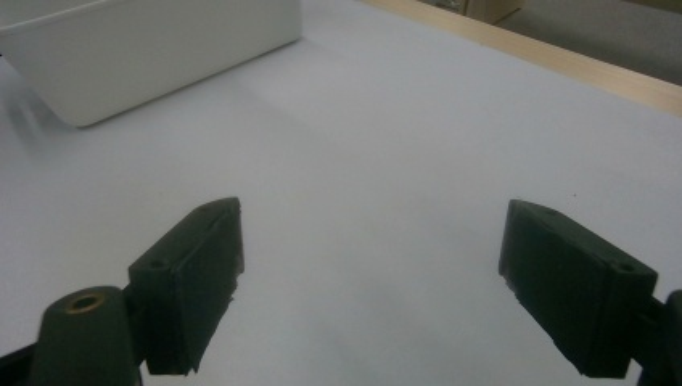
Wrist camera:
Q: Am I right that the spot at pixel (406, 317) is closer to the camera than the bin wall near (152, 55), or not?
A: Yes.
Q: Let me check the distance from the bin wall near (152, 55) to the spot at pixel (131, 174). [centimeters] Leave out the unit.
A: 11.5
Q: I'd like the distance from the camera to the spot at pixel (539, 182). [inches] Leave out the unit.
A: 9.5
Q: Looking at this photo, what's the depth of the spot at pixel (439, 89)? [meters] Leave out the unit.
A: 0.325
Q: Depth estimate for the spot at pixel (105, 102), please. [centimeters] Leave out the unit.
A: 31.1
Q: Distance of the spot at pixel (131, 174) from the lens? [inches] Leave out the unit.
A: 10.9
